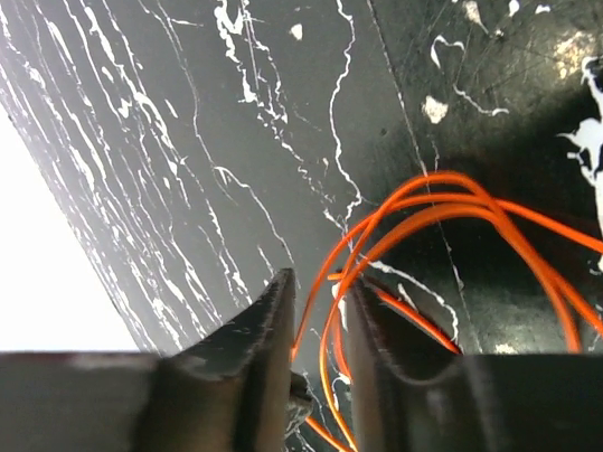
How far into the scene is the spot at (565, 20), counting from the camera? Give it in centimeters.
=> 7.5 centimeters
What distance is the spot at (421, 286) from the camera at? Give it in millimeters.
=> 135 millimeters
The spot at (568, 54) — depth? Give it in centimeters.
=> 7.7 centimeters
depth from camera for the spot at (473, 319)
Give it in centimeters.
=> 12.5 centimeters
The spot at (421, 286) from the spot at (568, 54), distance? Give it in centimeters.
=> 7.8 centimeters
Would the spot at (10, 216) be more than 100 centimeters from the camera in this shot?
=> no
